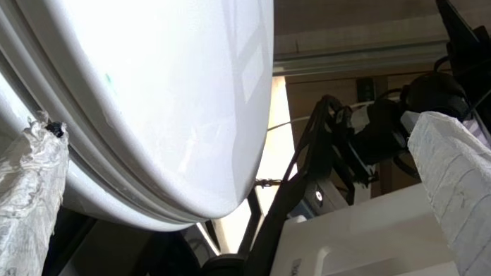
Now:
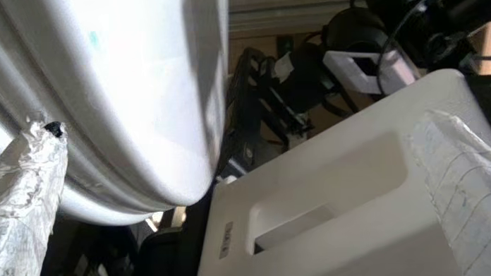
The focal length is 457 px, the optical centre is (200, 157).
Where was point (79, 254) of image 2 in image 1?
[144, 272]
